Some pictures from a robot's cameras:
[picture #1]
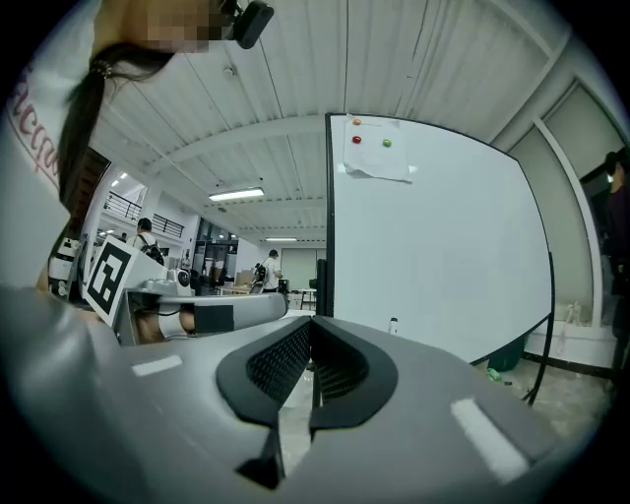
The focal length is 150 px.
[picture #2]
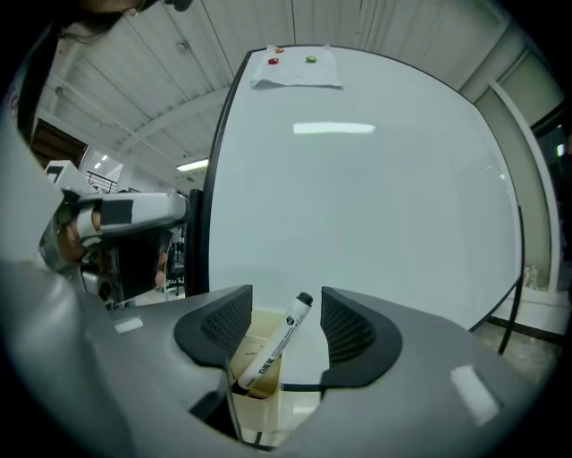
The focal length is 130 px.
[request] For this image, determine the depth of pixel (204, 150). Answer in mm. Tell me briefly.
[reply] The distance between the lens and pixel (204, 150) is 2221 mm.
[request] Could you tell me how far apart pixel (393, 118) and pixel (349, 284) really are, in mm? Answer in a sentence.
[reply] A string stretched from pixel (393, 118) to pixel (349, 284) would measure 303 mm.
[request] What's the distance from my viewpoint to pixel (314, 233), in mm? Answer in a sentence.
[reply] Relative to the camera, pixel (314, 233) sits at a depth of 165 mm.
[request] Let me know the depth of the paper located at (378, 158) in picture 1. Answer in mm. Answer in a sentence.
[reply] The paper located at (378, 158) in picture 1 lies at roughly 384 mm from the camera.
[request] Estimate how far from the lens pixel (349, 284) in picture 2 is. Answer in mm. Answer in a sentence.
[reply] From the lens, pixel (349, 284) in picture 2 is about 152 mm away.
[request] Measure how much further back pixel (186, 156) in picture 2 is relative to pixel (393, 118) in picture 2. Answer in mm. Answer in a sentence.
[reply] With pixel (393, 118) in picture 2 set to zero depth, pixel (186, 156) in picture 2 sits at 2073 mm.
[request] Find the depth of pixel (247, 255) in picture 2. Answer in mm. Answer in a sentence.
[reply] Pixel (247, 255) in picture 2 lies at roughly 170 mm from the camera.
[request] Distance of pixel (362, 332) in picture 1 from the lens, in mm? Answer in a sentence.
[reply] Seen from the camera, pixel (362, 332) in picture 1 lies at a depth of 83 mm.
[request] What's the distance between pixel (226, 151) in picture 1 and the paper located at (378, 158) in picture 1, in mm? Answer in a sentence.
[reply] distance from pixel (226, 151) in picture 1 to the paper located at (378, 158) in picture 1 is roughly 2370 mm
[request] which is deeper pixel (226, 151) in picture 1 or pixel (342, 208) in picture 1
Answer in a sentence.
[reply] Of the two, pixel (226, 151) in picture 1 and pixel (342, 208) in picture 1, the farther is pixel (226, 151) in picture 1.
